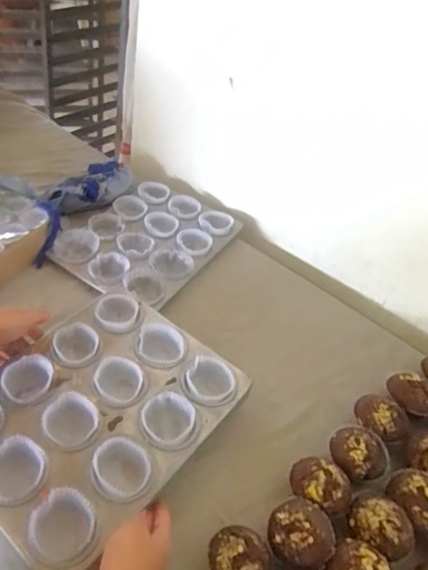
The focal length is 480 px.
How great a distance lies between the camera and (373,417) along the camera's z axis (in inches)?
26.37

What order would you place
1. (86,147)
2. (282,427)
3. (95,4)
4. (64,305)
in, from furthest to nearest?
(95,4) > (86,147) > (64,305) > (282,427)

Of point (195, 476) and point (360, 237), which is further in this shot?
point (360, 237)

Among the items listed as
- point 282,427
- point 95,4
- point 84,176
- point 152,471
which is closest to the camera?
point 152,471

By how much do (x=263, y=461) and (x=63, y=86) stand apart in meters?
1.606

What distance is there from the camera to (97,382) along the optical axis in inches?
24.58

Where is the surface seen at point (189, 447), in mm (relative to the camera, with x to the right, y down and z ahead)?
(-32, 189, 579)

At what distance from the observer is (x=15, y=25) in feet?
5.951

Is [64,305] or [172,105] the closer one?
[64,305]

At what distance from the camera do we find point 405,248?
834mm

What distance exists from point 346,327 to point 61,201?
1.848 feet

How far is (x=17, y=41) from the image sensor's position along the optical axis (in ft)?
6.099

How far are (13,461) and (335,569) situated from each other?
0.357m

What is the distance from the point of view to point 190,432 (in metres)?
0.591

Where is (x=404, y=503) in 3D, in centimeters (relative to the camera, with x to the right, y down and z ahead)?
(20.8, 24.2, 59.6)

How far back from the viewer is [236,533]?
535 millimetres

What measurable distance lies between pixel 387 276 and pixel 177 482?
50.7 centimetres

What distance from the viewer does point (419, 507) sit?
59.0 centimetres

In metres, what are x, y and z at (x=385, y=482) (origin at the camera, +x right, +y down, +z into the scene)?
(0.198, 0.231, 0.624)

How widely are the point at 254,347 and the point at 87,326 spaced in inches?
10.39

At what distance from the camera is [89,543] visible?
0.488 m

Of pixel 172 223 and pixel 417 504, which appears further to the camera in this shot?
pixel 172 223

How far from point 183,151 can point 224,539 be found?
776 millimetres
